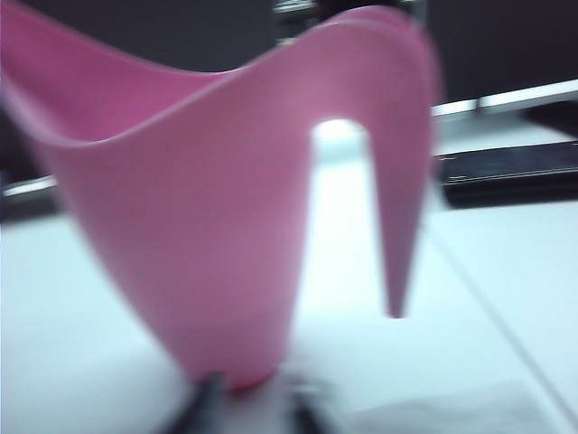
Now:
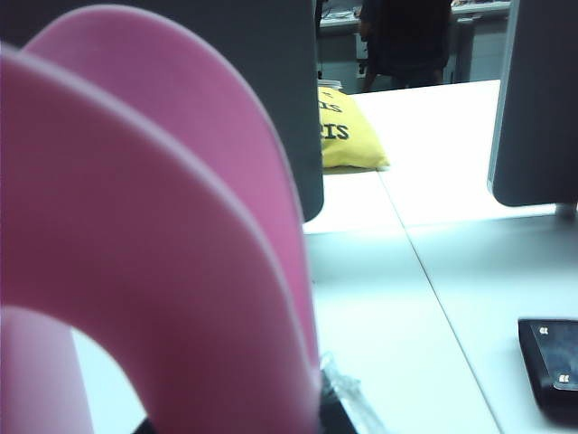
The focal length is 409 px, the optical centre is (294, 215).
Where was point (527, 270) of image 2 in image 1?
[442, 141]
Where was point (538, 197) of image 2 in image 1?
[453, 96]
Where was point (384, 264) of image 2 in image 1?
[336, 152]
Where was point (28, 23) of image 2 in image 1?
out of view
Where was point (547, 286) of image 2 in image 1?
[455, 147]
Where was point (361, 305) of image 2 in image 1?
[320, 174]
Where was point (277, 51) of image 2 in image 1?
out of view
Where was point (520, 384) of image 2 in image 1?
[432, 194]
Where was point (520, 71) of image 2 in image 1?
out of view
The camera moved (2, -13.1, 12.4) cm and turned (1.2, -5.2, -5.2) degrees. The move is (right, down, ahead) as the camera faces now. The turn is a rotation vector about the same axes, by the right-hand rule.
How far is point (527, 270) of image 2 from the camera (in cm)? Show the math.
Same point in image 1: (442, 141)
Lens distortion: small
Without the rotation = (442, 141) rotated by (-1.2, 5.2, 5.2) degrees = (491, 163)
Disparity in y = 163 − 270 = -107 px
Pixels from centre = 163 − 215 = -52 px
Depth = (focal length × move down − pixels from centre × move ahead) ÷ disparity = (409 × (-13.1) − (-52) × 12.4) ÷ (-107) = (-5357.9 − (-644.8)) ÷ (-107) = -4713.1 ÷ (-107) = 44.0 cm
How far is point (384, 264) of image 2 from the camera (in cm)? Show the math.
Same point in image 1: (336, 152)
Lens distortion: small
Without the rotation = (336, 152) rotated by (-1.2, 5.2, 5.2) degrees = (379, 166)
Disparity in y = 166 − 264 = -98 px
Pixels from centre = 166 − 215 = -49 px
Depth = (focal length × move down − pixels from centre × move ahead) ÷ disparity = (409 × (-13.1) − (-49) × 12.4) ÷ (-98) = (-5357.9 − (-607.6)) ÷ (-98) = -4750.3 ÷ (-98) = 48.5 cm
